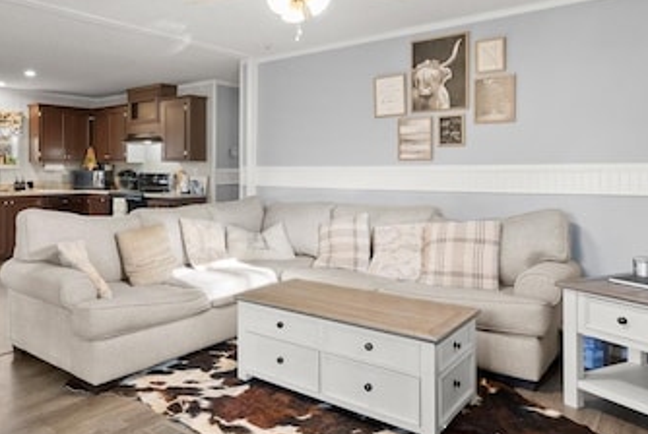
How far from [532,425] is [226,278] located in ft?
6.37

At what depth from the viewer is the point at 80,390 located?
2.83 meters

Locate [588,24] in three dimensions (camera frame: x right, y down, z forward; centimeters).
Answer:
(172, -133, 385)

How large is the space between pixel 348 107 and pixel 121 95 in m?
4.37

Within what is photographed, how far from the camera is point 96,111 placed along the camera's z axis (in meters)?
7.64

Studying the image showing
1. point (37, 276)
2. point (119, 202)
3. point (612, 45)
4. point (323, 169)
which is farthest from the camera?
point (119, 202)

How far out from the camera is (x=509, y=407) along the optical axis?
3125mm

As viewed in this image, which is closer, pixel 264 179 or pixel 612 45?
pixel 612 45

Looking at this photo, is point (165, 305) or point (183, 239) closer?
point (165, 305)

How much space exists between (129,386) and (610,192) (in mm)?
3306

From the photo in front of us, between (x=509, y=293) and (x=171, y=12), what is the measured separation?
299 centimetres

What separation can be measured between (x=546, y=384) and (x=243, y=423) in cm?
183

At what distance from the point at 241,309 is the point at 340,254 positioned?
1330 mm

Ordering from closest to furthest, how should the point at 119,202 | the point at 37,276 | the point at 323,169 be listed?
the point at 37,276 → the point at 323,169 → the point at 119,202

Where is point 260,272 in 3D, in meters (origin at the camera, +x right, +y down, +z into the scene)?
(-0.51, 0.40, 3.98)

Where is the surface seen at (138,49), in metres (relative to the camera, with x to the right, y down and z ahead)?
(-1.82, -1.64, 4.70)

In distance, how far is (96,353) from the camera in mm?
2756

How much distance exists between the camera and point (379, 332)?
106 inches

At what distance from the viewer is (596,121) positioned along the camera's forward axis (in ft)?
12.8

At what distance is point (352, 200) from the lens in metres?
4.93

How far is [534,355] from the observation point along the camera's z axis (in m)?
3.33

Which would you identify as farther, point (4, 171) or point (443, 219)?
point (4, 171)

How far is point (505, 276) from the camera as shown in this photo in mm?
3895
